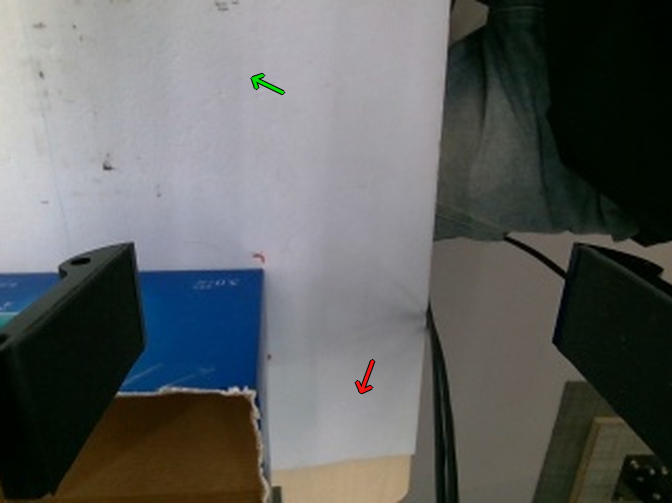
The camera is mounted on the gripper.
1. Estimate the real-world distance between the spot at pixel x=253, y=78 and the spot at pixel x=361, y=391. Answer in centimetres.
around 29.2 centimeters
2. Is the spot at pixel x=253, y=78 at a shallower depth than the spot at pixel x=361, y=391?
yes
